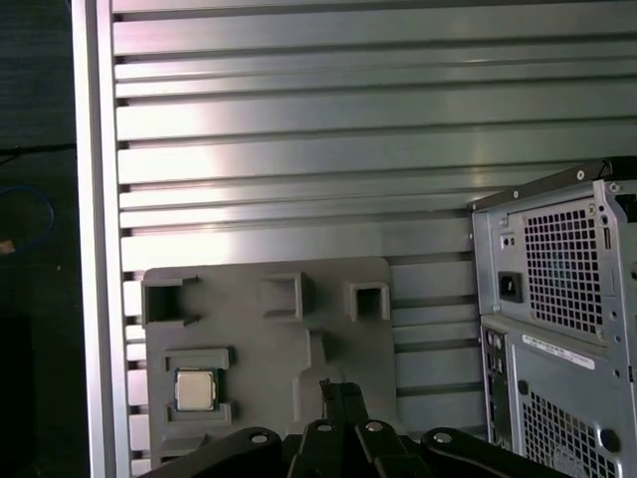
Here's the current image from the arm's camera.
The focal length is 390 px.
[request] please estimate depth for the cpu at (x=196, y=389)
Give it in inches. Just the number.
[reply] 13.1
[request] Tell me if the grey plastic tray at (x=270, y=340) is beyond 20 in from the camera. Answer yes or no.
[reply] no
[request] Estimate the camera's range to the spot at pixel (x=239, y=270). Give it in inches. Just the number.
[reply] 13.8
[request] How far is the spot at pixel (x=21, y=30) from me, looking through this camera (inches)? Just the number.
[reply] 48.1
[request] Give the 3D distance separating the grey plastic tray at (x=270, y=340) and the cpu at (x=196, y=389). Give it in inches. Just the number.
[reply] 2.9
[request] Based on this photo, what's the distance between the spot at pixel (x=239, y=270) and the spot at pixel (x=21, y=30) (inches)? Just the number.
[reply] 55.4
